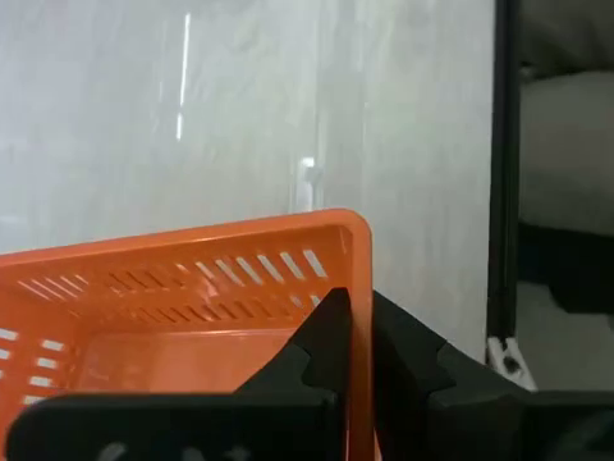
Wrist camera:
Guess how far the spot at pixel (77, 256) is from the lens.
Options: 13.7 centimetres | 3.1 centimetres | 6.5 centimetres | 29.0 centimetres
13.7 centimetres
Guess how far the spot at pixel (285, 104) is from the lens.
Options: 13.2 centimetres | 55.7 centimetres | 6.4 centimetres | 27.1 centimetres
27.1 centimetres
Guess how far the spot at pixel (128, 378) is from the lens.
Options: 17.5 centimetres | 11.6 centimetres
17.5 centimetres
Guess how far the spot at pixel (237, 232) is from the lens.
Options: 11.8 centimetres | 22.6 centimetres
11.8 centimetres
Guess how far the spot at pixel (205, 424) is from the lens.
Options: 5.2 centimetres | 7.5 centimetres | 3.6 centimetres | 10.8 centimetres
3.6 centimetres
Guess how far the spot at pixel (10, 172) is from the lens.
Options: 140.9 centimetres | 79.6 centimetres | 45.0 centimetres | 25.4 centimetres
25.4 centimetres
